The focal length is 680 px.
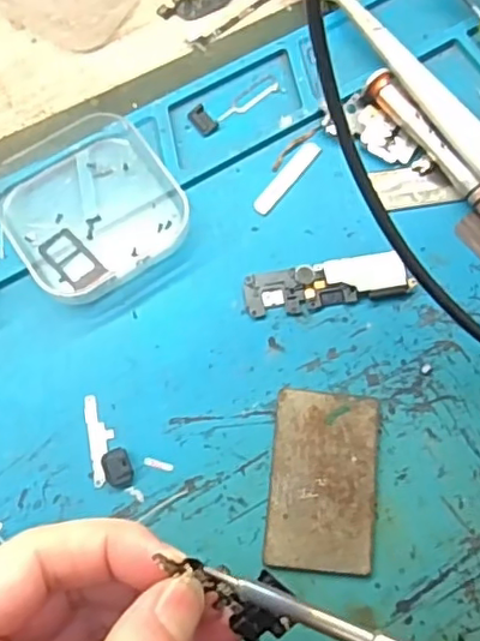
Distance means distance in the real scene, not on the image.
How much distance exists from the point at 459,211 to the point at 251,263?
88 mm

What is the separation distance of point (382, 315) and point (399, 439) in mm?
48

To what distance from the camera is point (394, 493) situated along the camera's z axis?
0.241 metres

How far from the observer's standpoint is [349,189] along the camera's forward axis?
10.90 inches

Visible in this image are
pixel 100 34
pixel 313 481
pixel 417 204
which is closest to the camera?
pixel 313 481

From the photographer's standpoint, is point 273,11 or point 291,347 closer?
point 291,347

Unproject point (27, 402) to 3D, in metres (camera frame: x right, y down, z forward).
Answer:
(-0.077, 0.030, 0.252)

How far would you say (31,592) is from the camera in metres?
0.184

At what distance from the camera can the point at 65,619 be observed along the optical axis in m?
0.203

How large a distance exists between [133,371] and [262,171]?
9.7 cm

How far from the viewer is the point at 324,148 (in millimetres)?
282

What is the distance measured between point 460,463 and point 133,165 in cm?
17.0

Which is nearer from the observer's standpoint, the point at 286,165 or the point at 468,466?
the point at 468,466

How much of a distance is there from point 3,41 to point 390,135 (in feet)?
0.580

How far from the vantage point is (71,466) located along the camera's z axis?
244 millimetres

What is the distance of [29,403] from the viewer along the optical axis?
252 mm

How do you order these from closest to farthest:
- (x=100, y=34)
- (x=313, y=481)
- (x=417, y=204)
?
1. (x=313, y=481)
2. (x=417, y=204)
3. (x=100, y=34)

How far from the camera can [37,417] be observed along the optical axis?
0.250m

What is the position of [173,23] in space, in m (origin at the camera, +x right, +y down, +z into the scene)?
(-0.030, -0.135, 0.307)

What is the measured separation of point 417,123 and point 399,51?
0.109 feet

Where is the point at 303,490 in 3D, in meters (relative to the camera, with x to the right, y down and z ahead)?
(0.022, 0.059, 0.239)

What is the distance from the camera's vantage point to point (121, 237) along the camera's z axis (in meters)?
0.266
